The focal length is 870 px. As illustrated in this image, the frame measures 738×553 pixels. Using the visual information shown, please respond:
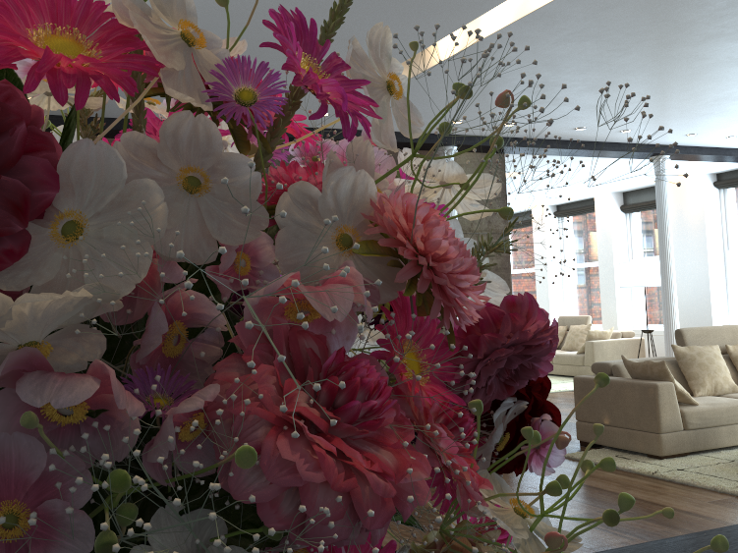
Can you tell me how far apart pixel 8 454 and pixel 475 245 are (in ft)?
0.96

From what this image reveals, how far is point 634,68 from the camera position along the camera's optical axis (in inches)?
262

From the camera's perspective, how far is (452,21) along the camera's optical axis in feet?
17.5

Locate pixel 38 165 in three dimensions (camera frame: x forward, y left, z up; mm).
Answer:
(322, 123, 41)

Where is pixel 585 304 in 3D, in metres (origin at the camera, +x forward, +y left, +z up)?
(15.92, -3.93, -0.51)

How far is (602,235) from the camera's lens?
14902 mm

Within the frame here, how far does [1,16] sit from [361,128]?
826 cm

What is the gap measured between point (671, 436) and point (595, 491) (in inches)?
48.4

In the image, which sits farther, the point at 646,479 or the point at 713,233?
the point at 713,233

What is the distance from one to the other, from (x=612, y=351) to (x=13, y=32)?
13.4 meters

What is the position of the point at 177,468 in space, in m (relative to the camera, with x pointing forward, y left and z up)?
(0.36, 0.08, -0.08)

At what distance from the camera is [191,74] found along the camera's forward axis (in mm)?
363

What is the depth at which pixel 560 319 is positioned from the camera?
14.8 m

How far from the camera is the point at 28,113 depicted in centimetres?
33

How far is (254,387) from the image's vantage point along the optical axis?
1.03ft

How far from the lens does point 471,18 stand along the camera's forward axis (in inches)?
208

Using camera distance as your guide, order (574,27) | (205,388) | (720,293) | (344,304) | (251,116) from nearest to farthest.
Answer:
(205,388) → (344,304) → (251,116) → (574,27) → (720,293)

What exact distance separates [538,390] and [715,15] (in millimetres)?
5602

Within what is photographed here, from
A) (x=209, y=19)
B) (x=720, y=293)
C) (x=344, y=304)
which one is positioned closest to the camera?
(x=344, y=304)

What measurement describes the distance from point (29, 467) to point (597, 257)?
15891mm

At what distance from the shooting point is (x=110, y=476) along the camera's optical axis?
28 centimetres

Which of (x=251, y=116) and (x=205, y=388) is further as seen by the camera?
(x=251, y=116)

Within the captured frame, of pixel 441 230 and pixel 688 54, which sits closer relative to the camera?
pixel 441 230
